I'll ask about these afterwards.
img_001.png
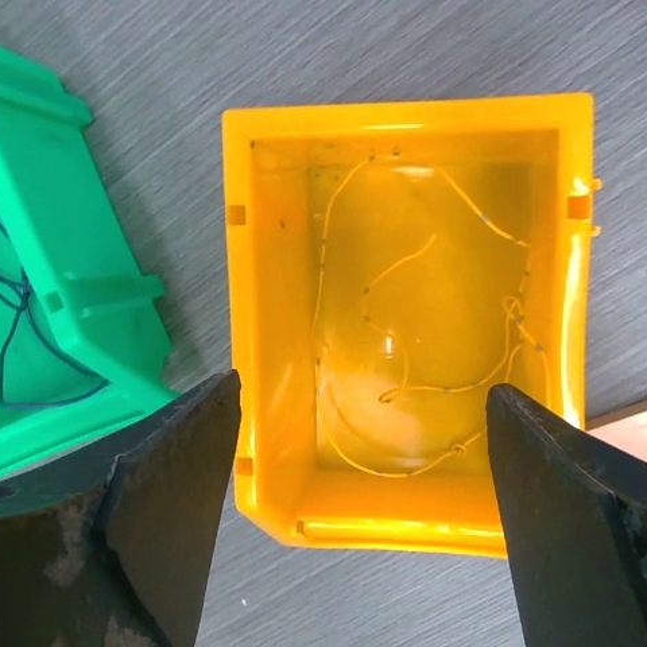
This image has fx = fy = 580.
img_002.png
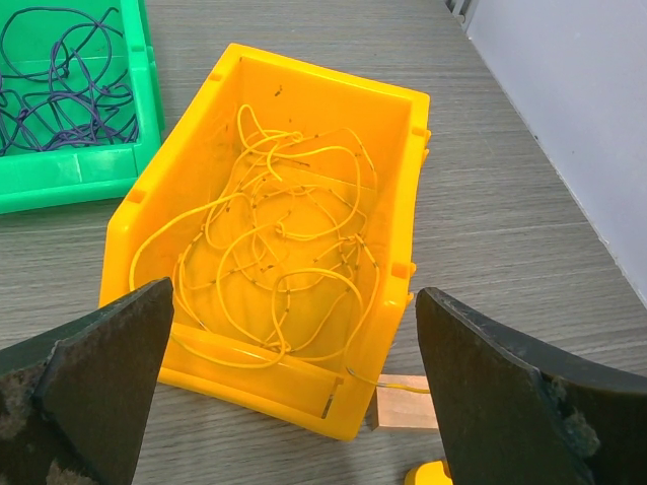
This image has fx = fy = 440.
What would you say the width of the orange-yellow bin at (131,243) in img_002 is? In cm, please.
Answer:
12.1 cm
